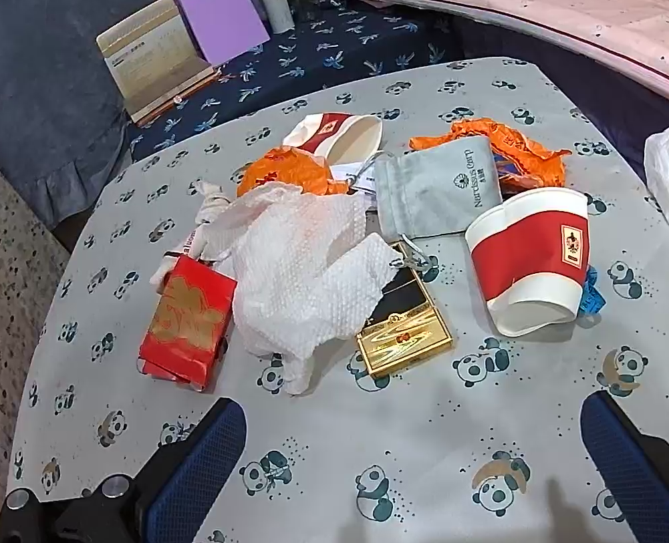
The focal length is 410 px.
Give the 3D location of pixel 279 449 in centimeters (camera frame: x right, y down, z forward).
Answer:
(-3.9, 11.2, 24.4)

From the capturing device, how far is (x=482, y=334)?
24.9cm

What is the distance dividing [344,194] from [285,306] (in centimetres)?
10.1

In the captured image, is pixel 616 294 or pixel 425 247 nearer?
pixel 616 294

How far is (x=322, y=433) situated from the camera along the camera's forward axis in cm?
24.2

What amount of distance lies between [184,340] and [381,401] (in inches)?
5.84

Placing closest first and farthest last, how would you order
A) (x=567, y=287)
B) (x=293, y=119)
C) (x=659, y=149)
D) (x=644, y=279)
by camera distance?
(x=567, y=287) → (x=644, y=279) → (x=659, y=149) → (x=293, y=119)

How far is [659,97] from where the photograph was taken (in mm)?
431

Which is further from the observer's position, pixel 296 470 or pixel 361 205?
pixel 361 205

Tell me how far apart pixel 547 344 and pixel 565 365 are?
19 mm

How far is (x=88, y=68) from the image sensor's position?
0.750 meters

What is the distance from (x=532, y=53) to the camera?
0.656 metres

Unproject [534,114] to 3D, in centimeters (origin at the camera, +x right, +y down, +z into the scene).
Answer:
(20.7, -17.0, 37.7)

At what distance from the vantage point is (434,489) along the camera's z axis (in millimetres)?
199

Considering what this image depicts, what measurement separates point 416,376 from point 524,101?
0.336 metres

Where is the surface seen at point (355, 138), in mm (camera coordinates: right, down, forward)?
(17, -125, 375)

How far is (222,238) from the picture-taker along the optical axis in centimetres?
34.0

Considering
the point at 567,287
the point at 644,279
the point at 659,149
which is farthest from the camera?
the point at 659,149

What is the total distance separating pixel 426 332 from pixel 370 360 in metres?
0.039

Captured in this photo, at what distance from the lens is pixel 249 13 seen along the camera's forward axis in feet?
2.810

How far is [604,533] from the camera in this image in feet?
0.486

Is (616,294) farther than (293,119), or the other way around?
(293,119)

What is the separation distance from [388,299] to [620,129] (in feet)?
2.033
